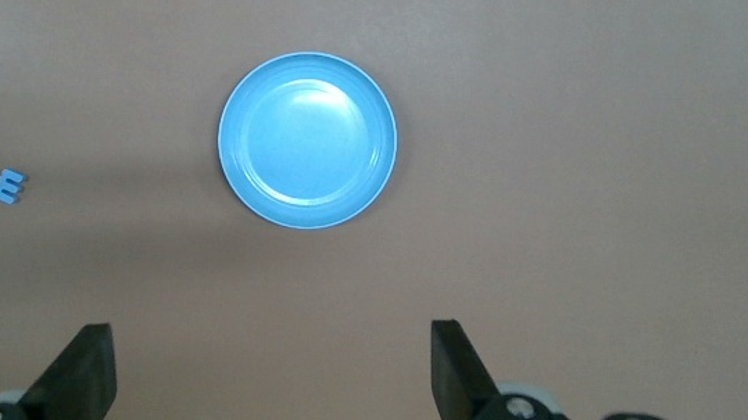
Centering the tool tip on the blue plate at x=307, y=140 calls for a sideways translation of 1.2 cm right.
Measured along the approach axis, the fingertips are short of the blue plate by 44.8 cm.
